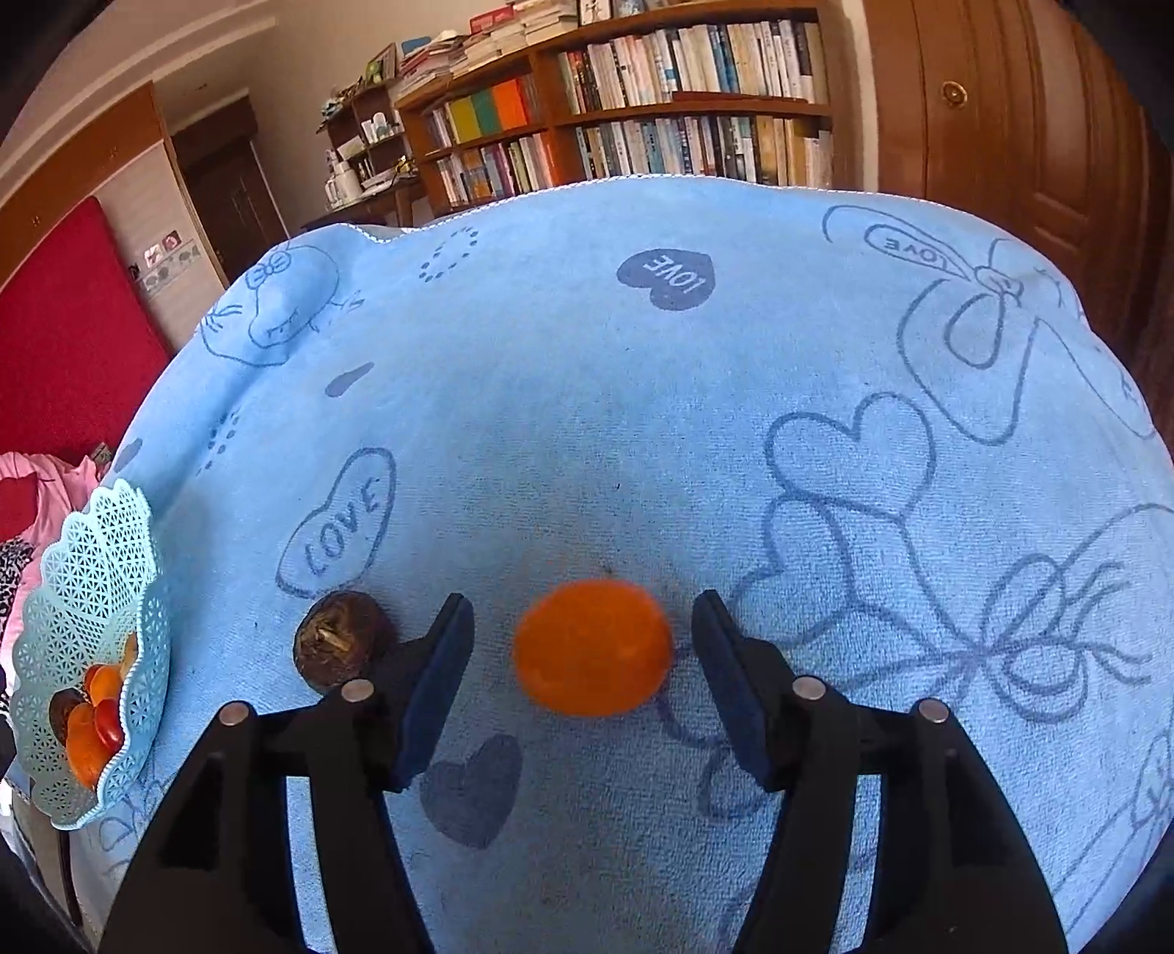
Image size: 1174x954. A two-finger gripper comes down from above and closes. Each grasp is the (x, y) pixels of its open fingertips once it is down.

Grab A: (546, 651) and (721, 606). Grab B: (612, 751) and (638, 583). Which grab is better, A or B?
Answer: B

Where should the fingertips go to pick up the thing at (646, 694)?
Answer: [[504, 721], [689, 595]]

